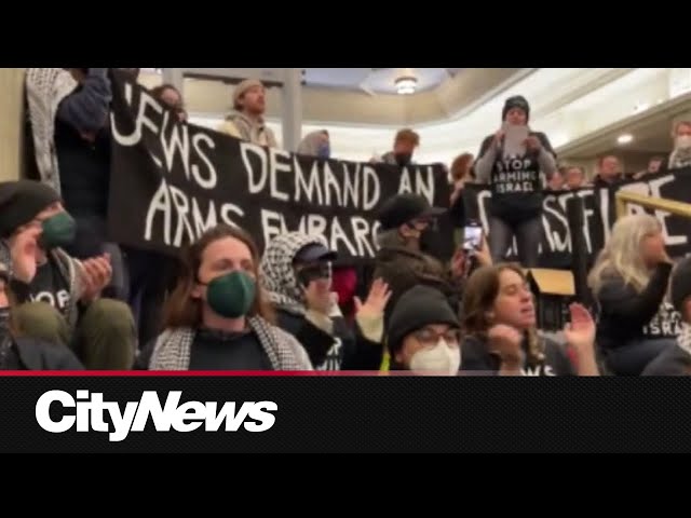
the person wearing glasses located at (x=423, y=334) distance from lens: 13.4 feet
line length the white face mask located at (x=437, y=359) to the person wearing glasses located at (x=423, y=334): 0.4 feet
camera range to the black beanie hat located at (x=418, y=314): 13.6 feet
